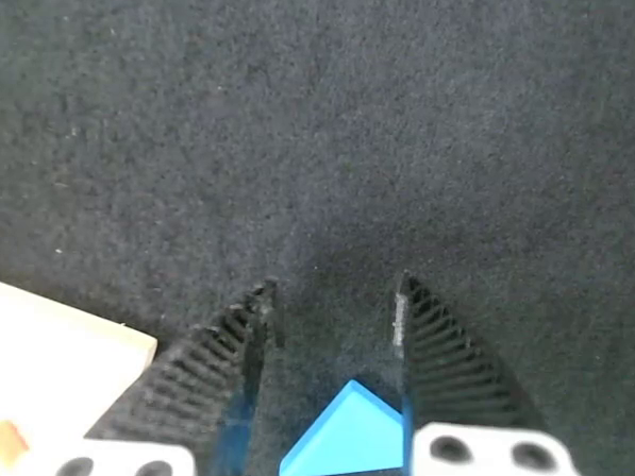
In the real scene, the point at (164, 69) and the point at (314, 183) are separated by 2 inches, point to point.
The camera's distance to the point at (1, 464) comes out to 6 inches.
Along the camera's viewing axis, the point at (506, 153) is 5 inches out.
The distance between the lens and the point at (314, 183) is 5 inches.
